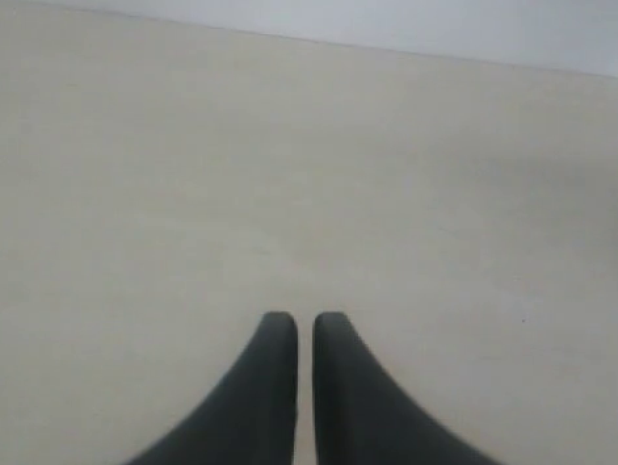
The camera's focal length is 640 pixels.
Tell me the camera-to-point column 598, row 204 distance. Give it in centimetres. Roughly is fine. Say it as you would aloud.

Forty-eight centimetres.

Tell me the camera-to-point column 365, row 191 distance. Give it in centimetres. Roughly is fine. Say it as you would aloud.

Forty-six centimetres.

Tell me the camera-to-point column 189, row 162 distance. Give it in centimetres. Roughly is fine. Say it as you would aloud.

Forty-six centimetres.

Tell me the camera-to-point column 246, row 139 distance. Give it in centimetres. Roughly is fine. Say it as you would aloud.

Fifty centimetres.

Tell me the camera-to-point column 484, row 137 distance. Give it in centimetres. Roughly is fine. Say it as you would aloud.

Fifty-four centimetres.

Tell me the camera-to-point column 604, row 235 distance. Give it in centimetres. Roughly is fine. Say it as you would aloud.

Forty-five centimetres.

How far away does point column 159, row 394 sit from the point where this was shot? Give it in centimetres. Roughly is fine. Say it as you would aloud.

Thirty centimetres.

